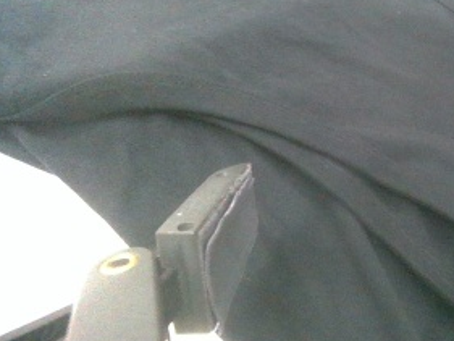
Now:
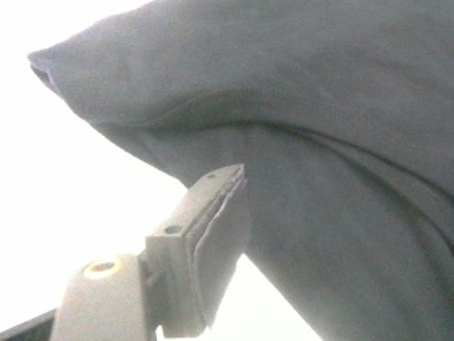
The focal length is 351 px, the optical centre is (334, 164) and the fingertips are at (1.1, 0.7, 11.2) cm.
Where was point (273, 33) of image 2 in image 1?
[177, 15]
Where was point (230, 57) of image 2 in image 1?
[124, 40]
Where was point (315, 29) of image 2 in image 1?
[224, 9]
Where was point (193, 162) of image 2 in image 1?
[76, 157]
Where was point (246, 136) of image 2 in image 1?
[143, 126]
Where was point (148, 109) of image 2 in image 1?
[17, 100]
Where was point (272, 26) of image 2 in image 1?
[175, 8]
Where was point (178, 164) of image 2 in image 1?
[57, 159]
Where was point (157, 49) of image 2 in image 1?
[35, 33]
